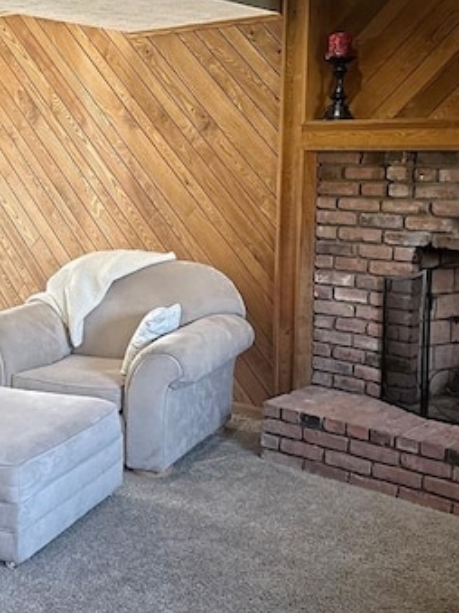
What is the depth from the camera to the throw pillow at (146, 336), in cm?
401.6
